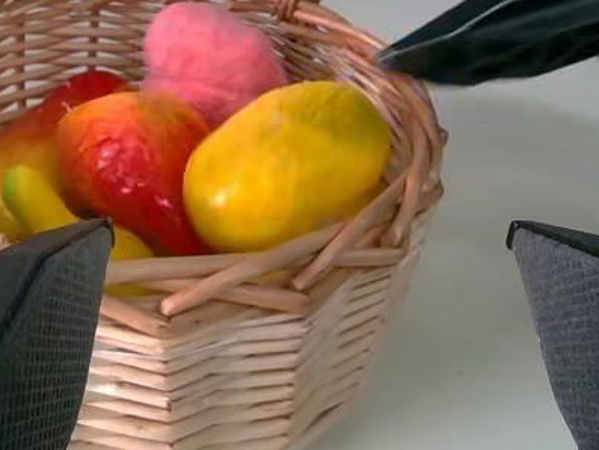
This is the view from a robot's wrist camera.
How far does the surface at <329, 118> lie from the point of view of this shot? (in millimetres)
That's 173 millimetres.
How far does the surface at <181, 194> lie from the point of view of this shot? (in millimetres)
That's 195 millimetres.
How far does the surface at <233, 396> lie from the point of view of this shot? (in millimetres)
That's 170 millimetres.
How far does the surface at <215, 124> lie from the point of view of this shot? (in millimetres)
That's 230 millimetres.
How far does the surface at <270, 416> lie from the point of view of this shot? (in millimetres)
That's 179 millimetres.
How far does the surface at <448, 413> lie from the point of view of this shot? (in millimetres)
That's 231 millimetres.
